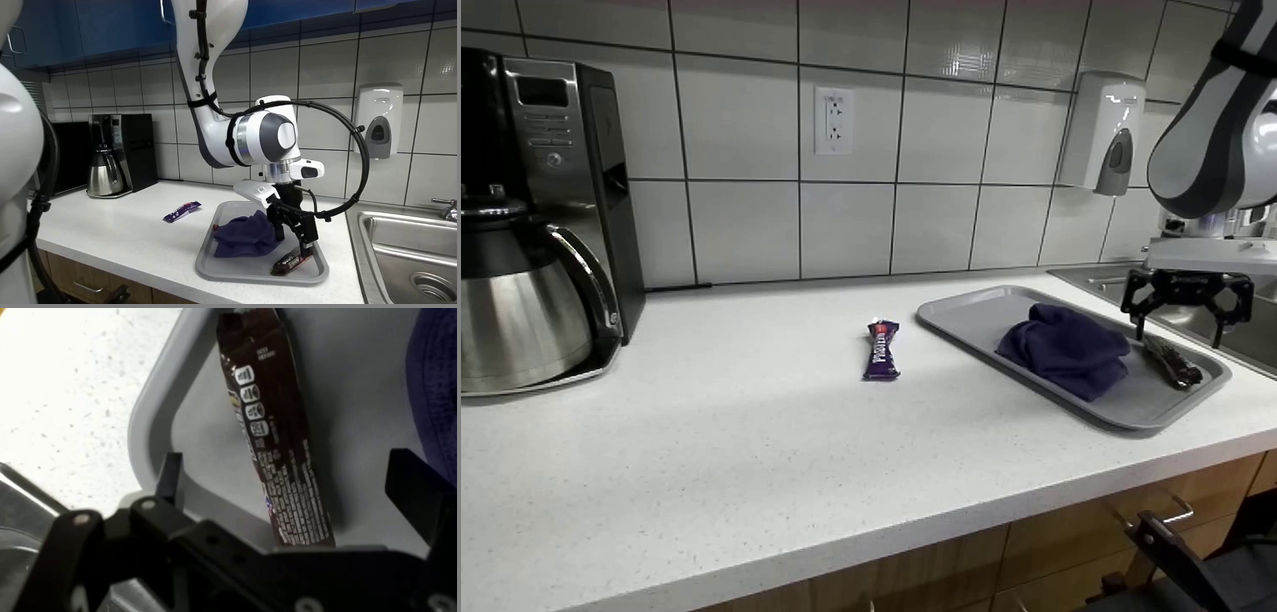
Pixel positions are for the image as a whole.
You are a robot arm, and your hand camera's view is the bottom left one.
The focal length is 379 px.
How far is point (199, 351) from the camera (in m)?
0.18
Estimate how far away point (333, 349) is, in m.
0.18
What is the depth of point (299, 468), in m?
0.18
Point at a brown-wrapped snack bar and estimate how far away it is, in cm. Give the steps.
Location: (275, 432)
Edge pixels: (244, 436), (308, 422)
Size in pixels = sqrt((308 - 244)^2 + (436 - 422)^2) = 66 px
Physical size ≈ 3.0 cm
Distance = focal length * physical size / size in pixels = 379 * 3.0 / 66 = 17.2 cm
